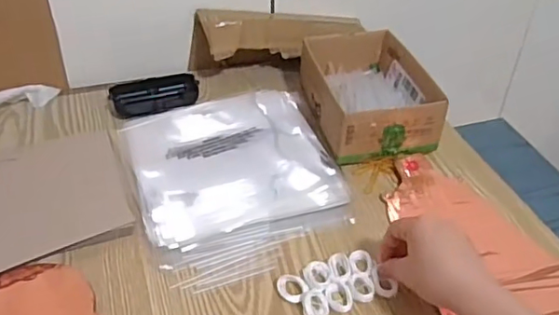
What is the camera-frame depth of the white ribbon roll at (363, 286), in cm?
49.5
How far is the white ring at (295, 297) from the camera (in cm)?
49.3
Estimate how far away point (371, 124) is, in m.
0.65
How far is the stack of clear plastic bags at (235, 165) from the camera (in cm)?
61.4
